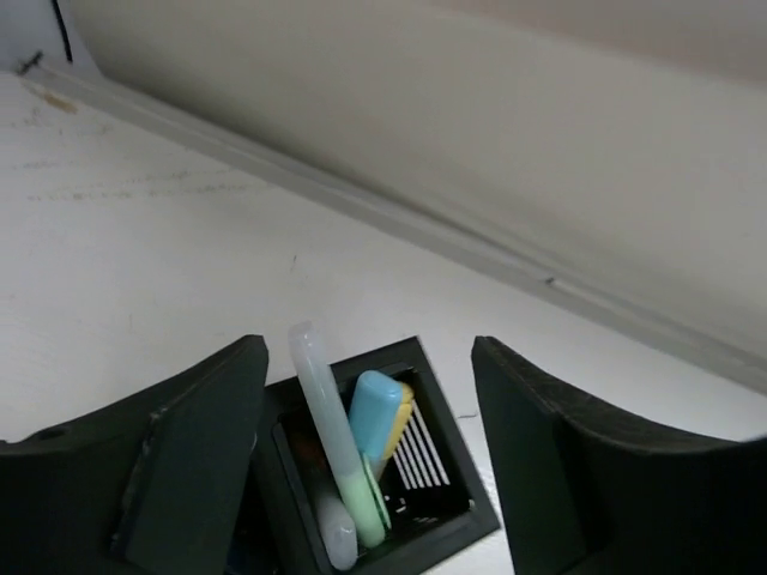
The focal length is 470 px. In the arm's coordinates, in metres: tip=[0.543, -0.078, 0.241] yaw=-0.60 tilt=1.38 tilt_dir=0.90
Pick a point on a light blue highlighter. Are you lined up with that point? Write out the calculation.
Light blue highlighter: at (376, 400)
Where the gripper would land if it went straight down: (324, 402)
Error right in the image ≈ 0.025 m
Error up in the image ≈ 0.004 m
Image right, in the arm's axes = (cos(yaw), sin(yaw)) = (cos(-0.60), sin(-0.60)) = (0.825, -0.565)
Image up, in the arm's axes = (-sin(yaw), cos(yaw)) = (0.565, 0.825)
Move = error right × image right + error up × image up = 0.025 × (0.825, -0.565) + 0.004 × (0.565, 0.825) = (0.023, -0.011) m
Target = tip + move = (0.543, -0.078) + (0.023, -0.011) = (0.566, -0.089) m
Distance to move = √(0.023² + (-0.011)²) = 0.025 m
Lined up (within 0.02 m)? 0.025 ≥ 0.02, so no
